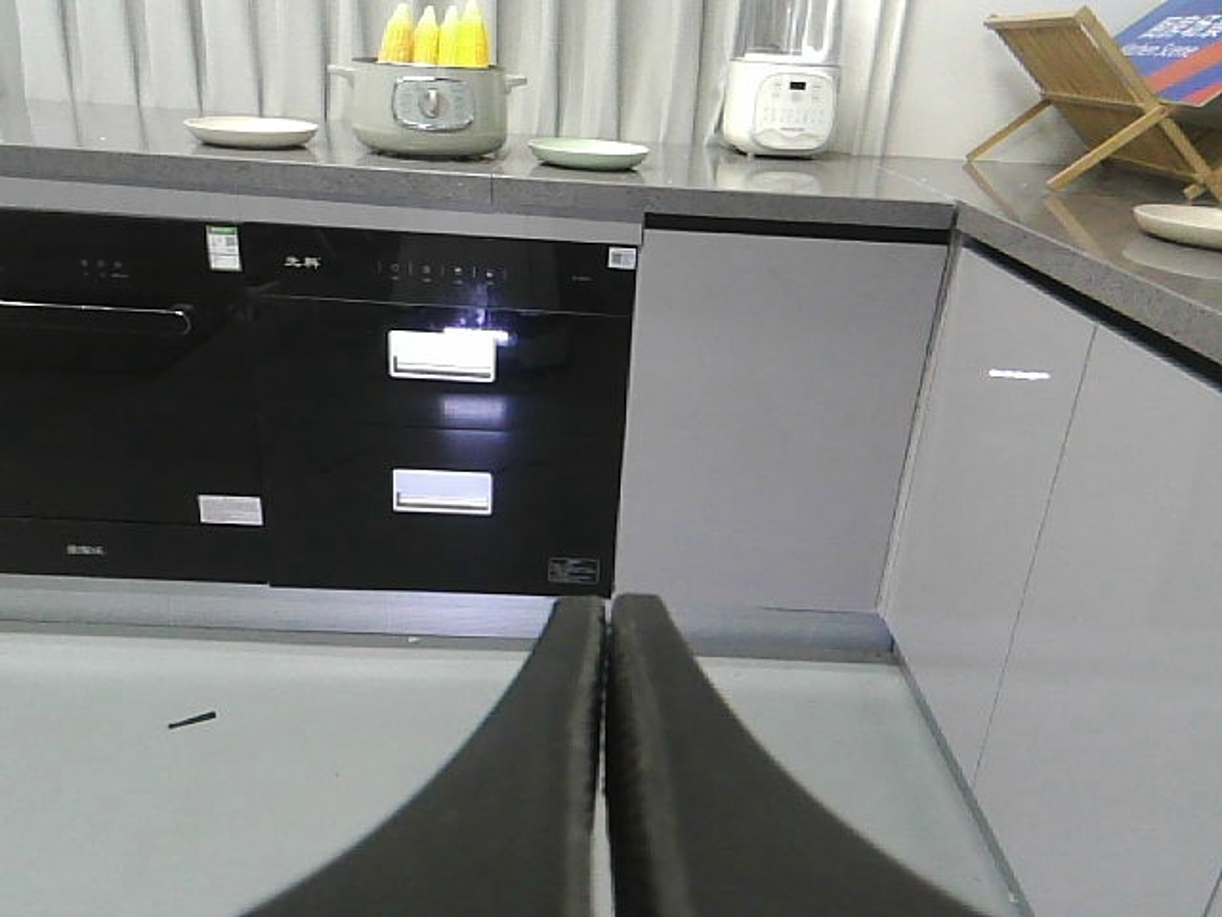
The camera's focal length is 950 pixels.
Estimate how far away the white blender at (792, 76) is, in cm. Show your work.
True size ≈ 20.0 cm
Edges: (728, 71), (836, 80)
Size in the image = √((836 − 728)² + (80 − 71)²) = 108 px
Depth = focal length × true size / size in the image = 950 × 20.0 / 108 = 175.9 cm
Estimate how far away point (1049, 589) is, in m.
1.084
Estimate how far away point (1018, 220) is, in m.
1.239
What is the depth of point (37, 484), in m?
1.554
